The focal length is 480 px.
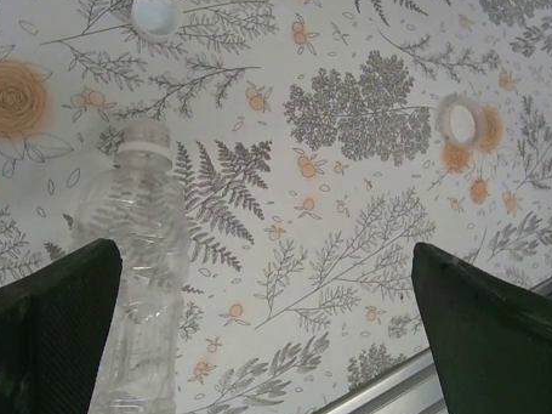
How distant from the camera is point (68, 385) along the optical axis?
113 millimetres

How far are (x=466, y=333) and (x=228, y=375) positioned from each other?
0.230 meters

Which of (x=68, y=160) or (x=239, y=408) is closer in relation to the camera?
(x=68, y=160)

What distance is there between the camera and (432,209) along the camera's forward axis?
38.6 centimetres

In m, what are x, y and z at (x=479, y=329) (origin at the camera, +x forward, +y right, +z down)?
(0.101, 0.042, 0.026)

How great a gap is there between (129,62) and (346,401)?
27.6 cm

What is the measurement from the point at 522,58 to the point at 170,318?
38.5 cm

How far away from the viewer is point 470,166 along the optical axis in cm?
40.5

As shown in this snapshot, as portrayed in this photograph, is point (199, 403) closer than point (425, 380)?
Yes

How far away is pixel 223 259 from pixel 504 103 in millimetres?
292

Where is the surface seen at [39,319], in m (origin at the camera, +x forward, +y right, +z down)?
(0.099, -0.050, 0.024)

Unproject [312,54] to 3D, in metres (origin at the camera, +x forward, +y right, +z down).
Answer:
(0.345, 0.026, -0.112)

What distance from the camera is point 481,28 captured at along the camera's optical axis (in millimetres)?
418

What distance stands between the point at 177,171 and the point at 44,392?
210 millimetres

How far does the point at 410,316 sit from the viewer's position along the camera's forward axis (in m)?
0.374

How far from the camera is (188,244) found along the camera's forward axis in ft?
0.991

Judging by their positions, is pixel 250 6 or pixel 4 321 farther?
pixel 250 6

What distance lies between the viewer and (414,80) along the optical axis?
1.259 feet

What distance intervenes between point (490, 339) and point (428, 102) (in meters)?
0.323

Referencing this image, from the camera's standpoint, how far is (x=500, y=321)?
3.63 inches

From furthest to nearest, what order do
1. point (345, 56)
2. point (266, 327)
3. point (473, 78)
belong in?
point (473, 78), point (345, 56), point (266, 327)

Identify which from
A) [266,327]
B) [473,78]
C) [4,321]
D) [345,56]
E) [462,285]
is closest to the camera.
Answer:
[4,321]

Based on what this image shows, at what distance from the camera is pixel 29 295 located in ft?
0.321
